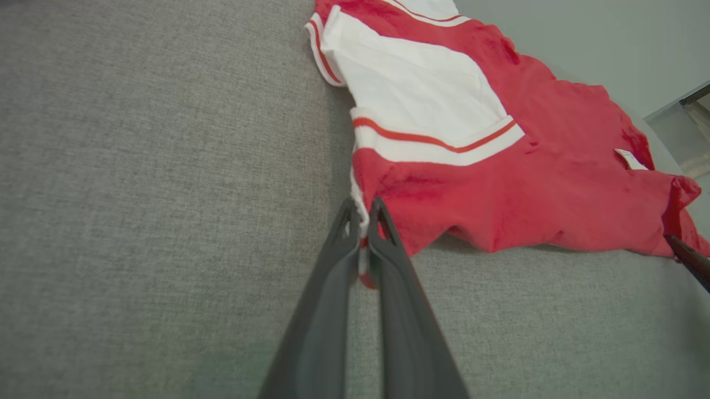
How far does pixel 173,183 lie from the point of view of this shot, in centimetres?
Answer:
11.1 centimetres
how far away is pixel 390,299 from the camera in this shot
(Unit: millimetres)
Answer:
67 millimetres
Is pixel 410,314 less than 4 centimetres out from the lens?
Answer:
no
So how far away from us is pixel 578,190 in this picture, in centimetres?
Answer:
21.4 centimetres
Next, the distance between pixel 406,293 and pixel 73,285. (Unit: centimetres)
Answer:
11.1 centimetres
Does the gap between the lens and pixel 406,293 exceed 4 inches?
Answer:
no
